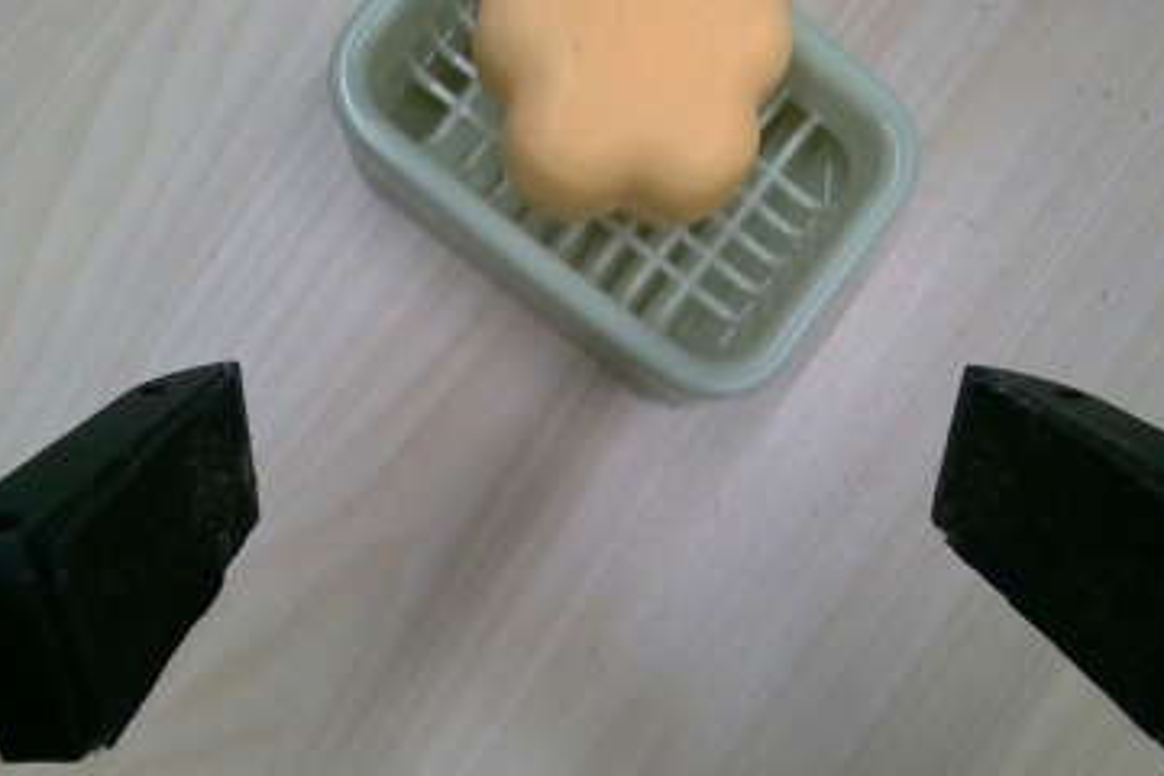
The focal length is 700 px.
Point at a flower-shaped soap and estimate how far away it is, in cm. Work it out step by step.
Location: (628, 82)
Endpoints: (506, 113), (758, 113)
Span in pixels = 758 - 506 = 252 px
Actual span ≈ 5.0 cm
Distance from the camera = focal length * actual span / span in pixels = 700 * 5.0 / 252 = 13.9 cm
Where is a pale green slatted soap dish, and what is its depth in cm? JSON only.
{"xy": [690, 305], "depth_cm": 17.2}
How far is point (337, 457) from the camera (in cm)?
18.1
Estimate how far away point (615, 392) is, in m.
0.185
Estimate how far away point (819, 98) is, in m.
0.163
